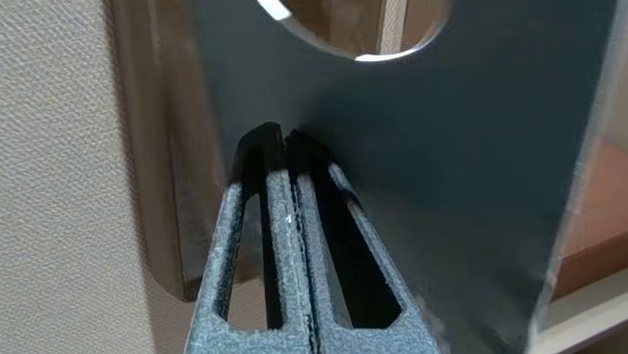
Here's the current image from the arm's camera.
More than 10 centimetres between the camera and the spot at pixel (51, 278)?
Yes
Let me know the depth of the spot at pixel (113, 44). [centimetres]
Estimated at 15.6 centimetres.
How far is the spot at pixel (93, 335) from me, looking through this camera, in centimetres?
It's 20.8 centimetres away.
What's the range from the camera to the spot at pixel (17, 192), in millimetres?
Maybe 164 millimetres.
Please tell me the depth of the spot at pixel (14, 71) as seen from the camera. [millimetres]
Its depth is about 147 millimetres.
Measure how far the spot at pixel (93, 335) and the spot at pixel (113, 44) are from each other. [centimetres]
10.8 centimetres or so.
